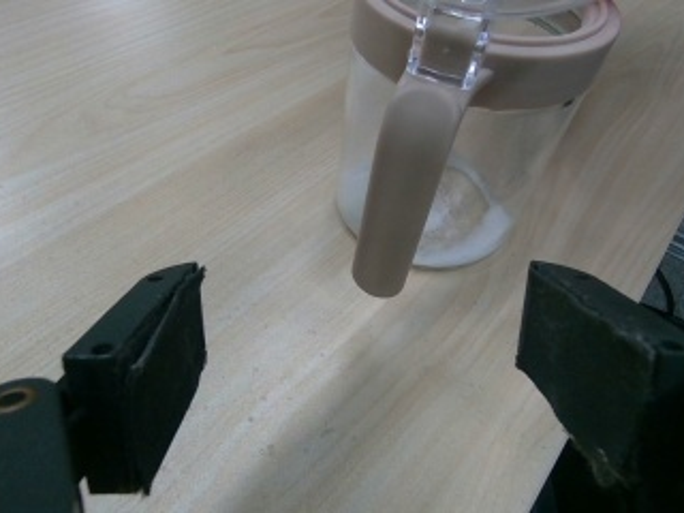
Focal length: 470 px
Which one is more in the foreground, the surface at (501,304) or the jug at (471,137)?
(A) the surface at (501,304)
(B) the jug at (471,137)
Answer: (B)
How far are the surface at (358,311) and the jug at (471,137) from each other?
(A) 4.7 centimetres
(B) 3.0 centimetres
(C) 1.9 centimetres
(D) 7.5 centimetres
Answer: (D)
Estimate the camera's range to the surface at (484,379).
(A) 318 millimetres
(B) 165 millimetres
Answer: (B)
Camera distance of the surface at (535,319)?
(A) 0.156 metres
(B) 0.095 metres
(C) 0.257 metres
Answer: (B)
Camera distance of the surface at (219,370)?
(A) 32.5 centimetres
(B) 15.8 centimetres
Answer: (B)
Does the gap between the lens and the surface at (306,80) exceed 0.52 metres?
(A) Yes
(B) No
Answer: (B)
